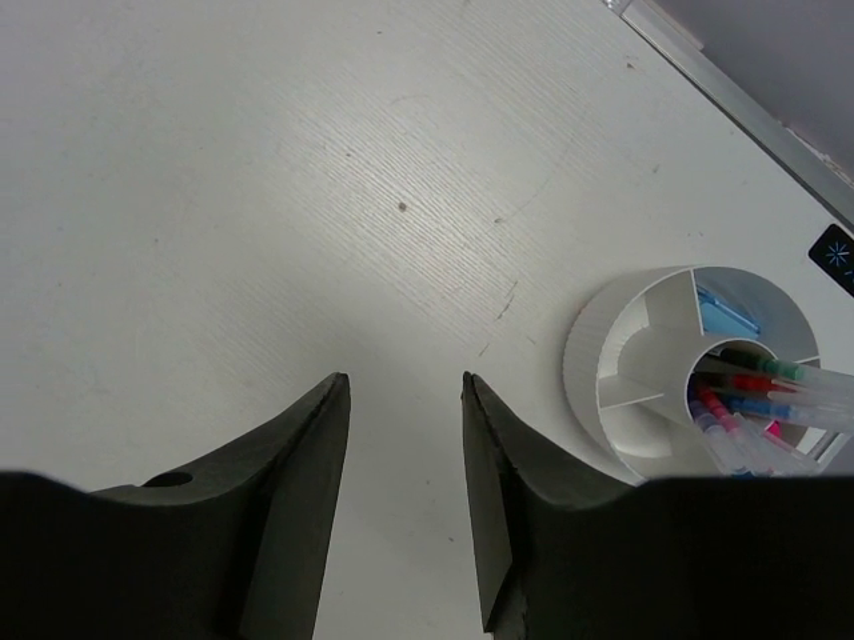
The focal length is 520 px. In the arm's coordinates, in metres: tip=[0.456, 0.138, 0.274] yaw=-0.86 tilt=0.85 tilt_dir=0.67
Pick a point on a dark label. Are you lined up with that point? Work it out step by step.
Dark label: at (831, 252)
Going straight down, the gripper lands at: (401, 336)
Error right in the image ≈ 0.349 m
Error up in the image ≈ 0.071 m
Image right, in the arm's axes = (cos(yaw), sin(yaw)) = (cos(-0.86), sin(-0.86)) = (0.652, -0.758)
Image up, in the arm's axes = (-sin(yaw), cos(yaw)) = (0.758, 0.652)
Move = error right * image right + error up * image up = 0.349 * (0.652, -0.758) + 0.071 * (0.758, 0.652) = (0.281, -0.218) m
New position = tip + move = (0.456, 0.138) + (0.281, -0.218) = (0.737, -0.080) m
Distance to move = sqrt(0.281^2 + (-0.218)^2) = 0.356 m
Lined up (within 0.02 m)? 0.356 >= 0.02, so no
